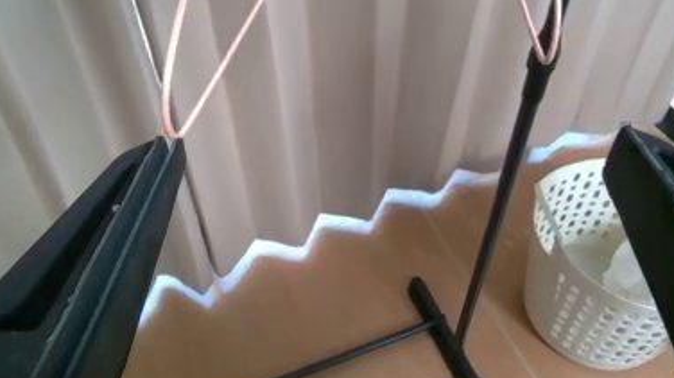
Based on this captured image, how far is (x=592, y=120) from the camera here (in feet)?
5.430

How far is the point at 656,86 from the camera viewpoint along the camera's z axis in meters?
1.617

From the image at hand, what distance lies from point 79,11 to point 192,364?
776 mm

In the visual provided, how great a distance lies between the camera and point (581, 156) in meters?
1.698

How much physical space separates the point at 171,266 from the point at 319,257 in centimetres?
36.0

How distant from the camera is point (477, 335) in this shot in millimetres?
1325

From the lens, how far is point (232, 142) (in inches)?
45.81

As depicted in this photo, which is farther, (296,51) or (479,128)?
(479,128)

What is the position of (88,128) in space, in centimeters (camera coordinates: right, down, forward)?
(-42.3, -10.5, 100.1)

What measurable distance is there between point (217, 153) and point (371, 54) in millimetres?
352

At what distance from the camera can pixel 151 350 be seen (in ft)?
4.288

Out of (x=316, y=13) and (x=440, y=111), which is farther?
(x=440, y=111)

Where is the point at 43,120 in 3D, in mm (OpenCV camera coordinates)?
(-463, -108, 928)

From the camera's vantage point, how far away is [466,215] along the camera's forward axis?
1557 mm

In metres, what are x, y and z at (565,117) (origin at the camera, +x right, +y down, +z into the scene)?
(0.627, -0.198, 1.586)

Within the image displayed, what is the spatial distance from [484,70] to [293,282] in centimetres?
67.0

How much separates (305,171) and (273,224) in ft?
0.568

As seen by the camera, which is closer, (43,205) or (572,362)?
(43,205)

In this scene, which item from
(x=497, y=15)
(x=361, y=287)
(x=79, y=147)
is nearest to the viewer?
(x=79, y=147)

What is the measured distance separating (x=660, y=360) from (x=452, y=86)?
0.764 meters

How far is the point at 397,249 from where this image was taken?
1.485 m

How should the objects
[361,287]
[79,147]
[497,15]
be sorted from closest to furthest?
[79,147] → [497,15] → [361,287]

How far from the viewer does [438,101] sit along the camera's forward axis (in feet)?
4.282
